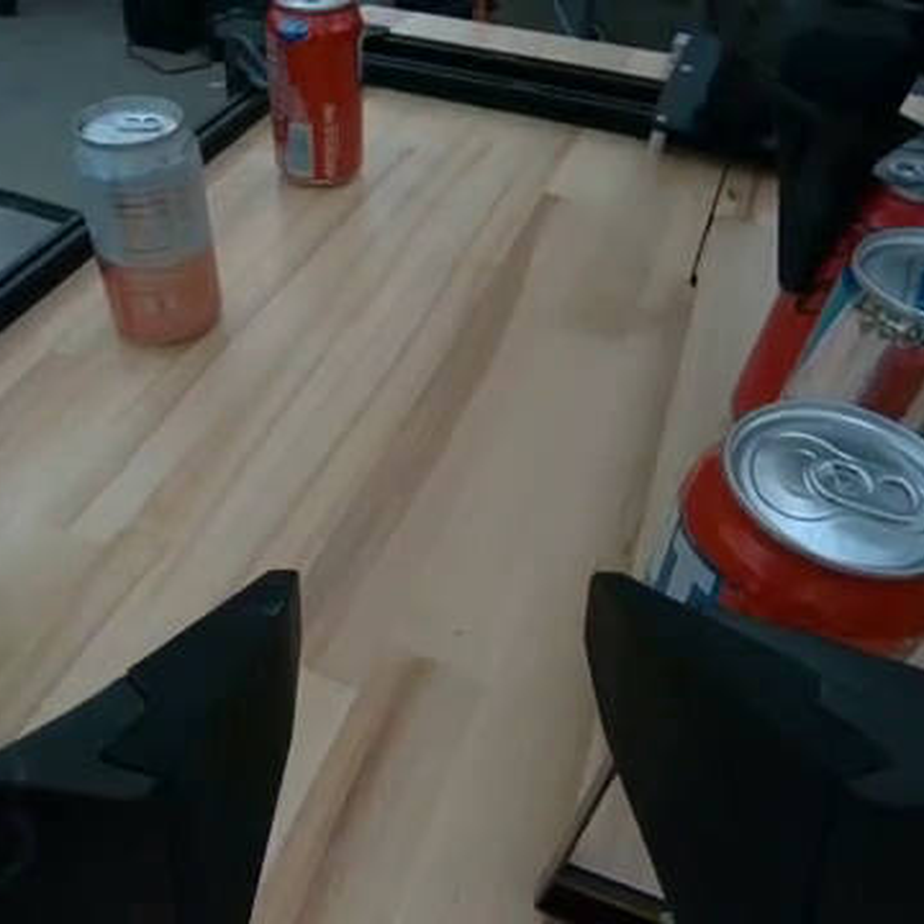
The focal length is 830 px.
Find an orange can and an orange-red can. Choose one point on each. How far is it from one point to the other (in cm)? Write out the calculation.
Orange can: at (817, 540), depth ≈ 18.2 cm
Orange-red can: at (299, 73), depth ≈ 55.0 cm
Difference across the image ≈ 31.6 cm
Depth difference = 55.0 - 18.2 = 36.8 cm
Total distance = sqrt(difference across the image^2 + depth difference^2) = sqrt(31.6^2 + 36.8^2) = 48.5 cm
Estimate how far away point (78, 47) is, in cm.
286.9
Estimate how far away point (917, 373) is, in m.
0.23
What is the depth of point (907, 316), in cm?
22.0
